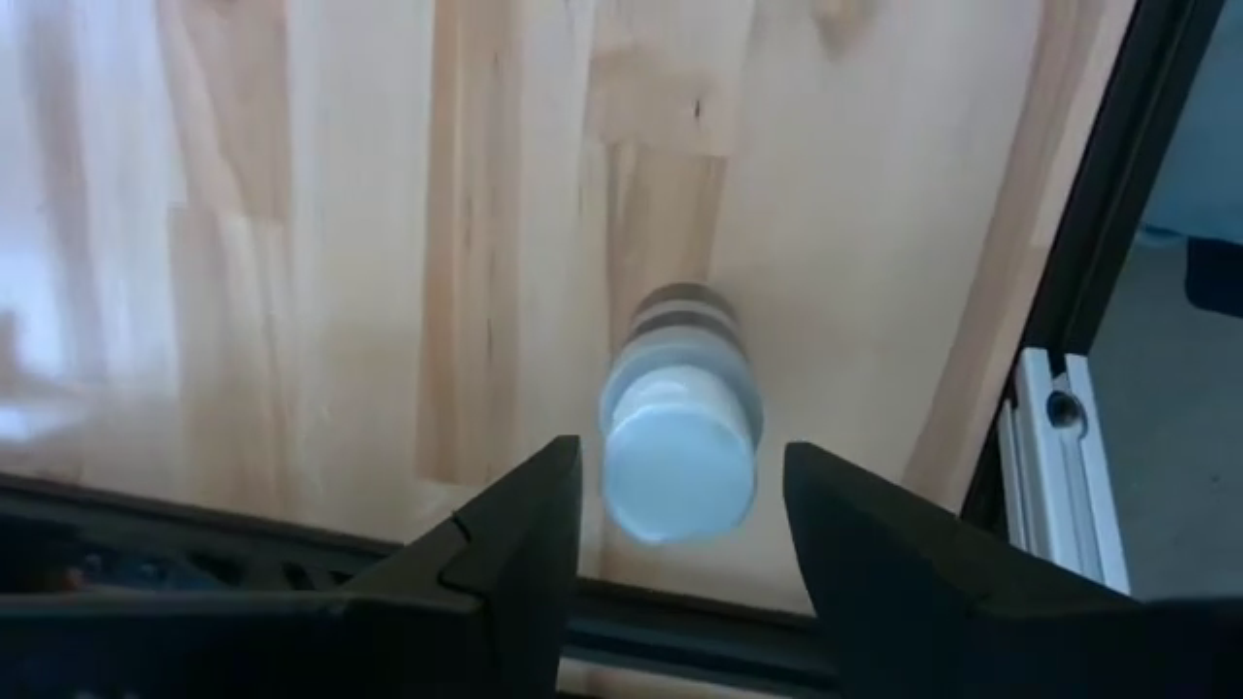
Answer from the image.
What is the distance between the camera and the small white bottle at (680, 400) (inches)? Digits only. 4.2
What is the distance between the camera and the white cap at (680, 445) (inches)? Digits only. 4.1
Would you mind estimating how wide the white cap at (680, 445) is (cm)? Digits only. 2.5
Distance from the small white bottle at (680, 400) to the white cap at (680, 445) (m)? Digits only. 0.008
